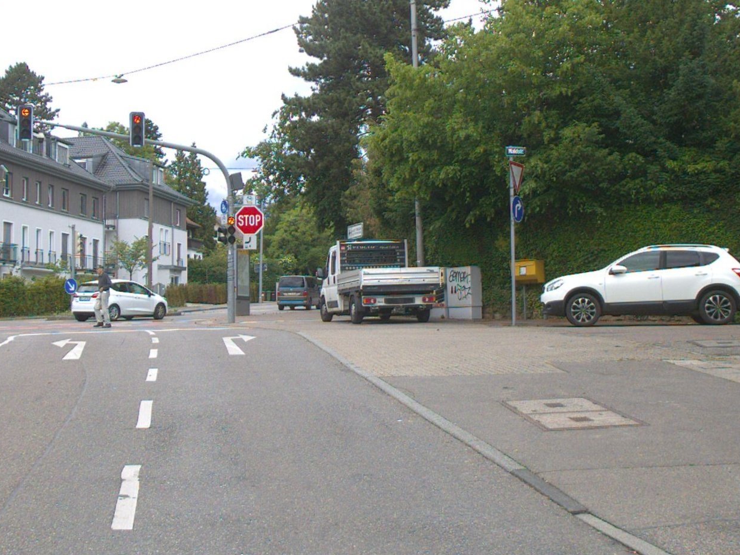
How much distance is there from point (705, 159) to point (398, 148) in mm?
7674

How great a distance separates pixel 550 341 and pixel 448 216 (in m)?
11.0

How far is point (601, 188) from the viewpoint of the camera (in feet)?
78.5

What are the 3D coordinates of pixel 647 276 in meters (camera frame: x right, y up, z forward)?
(5.71, 0.03, 20.42)

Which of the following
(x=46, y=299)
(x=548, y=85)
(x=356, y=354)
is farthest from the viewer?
(x=46, y=299)

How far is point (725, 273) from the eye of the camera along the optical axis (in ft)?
66.3

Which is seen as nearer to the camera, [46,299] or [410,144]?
[410,144]

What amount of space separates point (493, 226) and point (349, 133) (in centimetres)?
1293

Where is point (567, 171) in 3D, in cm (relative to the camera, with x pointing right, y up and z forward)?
(467, 240, 2325)

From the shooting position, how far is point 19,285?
49.2 m

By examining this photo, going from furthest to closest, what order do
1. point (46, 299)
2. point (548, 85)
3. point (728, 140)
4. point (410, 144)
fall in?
1. point (46, 299)
2. point (410, 144)
3. point (548, 85)
4. point (728, 140)

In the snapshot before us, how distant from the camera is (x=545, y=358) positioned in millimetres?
13566

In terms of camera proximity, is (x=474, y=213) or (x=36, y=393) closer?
(x=36, y=393)

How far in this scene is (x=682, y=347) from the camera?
14.5 meters

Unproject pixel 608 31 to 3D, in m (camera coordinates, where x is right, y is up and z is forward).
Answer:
(6.41, 6.33, 26.35)

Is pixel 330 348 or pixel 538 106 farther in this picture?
pixel 538 106

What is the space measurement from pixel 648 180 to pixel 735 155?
6.47 ft

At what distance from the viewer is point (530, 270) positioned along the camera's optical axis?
25385 millimetres

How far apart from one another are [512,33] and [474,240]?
5722 millimetres

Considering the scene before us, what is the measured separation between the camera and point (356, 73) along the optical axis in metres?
38.8

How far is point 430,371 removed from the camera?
1225 centimetres

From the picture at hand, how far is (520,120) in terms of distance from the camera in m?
25.4

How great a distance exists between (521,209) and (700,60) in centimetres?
495
